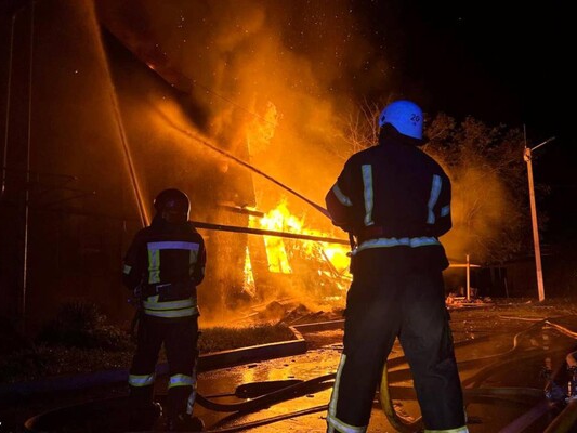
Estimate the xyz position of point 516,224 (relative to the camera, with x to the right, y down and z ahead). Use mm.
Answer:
(11801, 419, 26856)

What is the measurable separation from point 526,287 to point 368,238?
3006cm

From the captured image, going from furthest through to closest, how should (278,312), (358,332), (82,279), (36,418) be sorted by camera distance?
(278,312) > (82,279) > (36,418) > (358,332)

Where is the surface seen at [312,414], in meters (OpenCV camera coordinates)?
(0.21, 1.73, 4.53)

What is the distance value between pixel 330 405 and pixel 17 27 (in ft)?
34.9

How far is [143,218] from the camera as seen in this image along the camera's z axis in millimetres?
12330

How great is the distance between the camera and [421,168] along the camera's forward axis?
294 cm

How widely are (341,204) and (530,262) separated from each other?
97.8 feet

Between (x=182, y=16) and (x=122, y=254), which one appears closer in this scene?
(x=122, y=254)

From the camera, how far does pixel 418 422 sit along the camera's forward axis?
371cm

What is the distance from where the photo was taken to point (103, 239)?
11.3 metres

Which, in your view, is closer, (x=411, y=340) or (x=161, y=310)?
(x=411, y=340)

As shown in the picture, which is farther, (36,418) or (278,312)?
(278,312)

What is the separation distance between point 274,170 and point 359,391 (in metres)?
19.6

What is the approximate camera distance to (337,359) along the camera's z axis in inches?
308

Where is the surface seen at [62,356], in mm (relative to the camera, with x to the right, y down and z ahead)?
(-2983, 1848, 6745)

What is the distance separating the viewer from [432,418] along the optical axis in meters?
2.57

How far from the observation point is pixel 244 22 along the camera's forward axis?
17273mm

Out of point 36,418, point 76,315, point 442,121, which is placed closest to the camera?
point 36,418

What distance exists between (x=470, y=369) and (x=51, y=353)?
5418mm

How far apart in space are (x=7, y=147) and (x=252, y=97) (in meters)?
9.45

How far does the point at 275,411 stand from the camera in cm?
464

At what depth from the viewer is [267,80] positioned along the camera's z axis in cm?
1905
